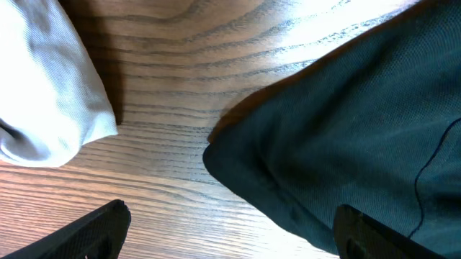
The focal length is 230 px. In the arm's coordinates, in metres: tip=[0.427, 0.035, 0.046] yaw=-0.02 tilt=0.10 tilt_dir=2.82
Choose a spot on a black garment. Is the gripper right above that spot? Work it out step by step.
Black garment: at (349, 141)
Where the gripper would land: (237, 152)
Error right in the image: about 0.063 m
Error up in the image: about 0.011 m
Image right, in the arm's axes = (cos(yaw), sin(yaw)) = (cos(-0.02), sin(-0.02)) = (1.000, -0.020)
Image up, in the arm's axes = (-sin(yaw), cos(yaw)) = (0.020, 1.000)
Move = error right * image right + error up * image up = 0.063 * (1.000, -0.020) + 0.011 * (0.020, 1.000) = (0.063, 0.010) m
Target = tip + move = (0.427, 0.035) + (0.063, 0.010) = (0.490, 0.045) m
Distance to move = sqrt(0.063^2 + 0.010^2) = 0.064 m
Lined up (within 0.02 m)? 0.064 >= 0.02, so no
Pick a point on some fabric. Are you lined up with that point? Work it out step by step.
Fabric: at (56, 114)
Where the gripper would land: (237, 152)
Error right in the image: about -0.080 m
Error up in the image: about 0.033 m
Image right, in the arm's axes = (cos(yaw), sin(yaw)) = (cos(-0.02), sin(-0.02)) = (1.000, -0.020)
Image up, in the arm's axes = (-sin(yaw), cos(yaw)) = (0.020, 1.000)
Move = error right * image right + error up * image up = -0.080 * (1.000, -0.020) + 0.033 * (0.020, 1.000) = (-0.079, 0.035) m
Target = tip + move = (0.427, 0.035) + (-0.079, 0.035) = (0.348, 0.070) m
Distance to move = sqrt((-0.079)^2 + 0.035^2) = 0.086 m
Lined up (within 0.02 m)? 0.086 >= 0.02, so no
